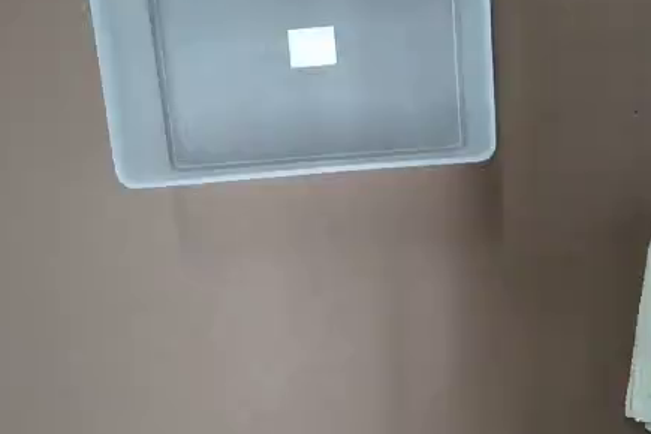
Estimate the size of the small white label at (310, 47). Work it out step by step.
Physical size ≈ 4.7 cm
Endpoints: (288, 49), (336, 45)
Size in the image = √((336 - 288)² + (49 - 45)²) = 48 px
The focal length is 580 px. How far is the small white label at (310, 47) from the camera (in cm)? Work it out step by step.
Depth = focal length × physical size / size in the image = 580 × 4.7 / 48 = 56.8 cm
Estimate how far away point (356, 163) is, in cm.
52.1
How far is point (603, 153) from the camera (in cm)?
59.3
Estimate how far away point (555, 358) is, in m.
0.631
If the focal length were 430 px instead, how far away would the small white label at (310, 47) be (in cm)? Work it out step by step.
Depth = focal length × physical size / size in the image = 430 × 4.7 / 48 = 42.1 cm
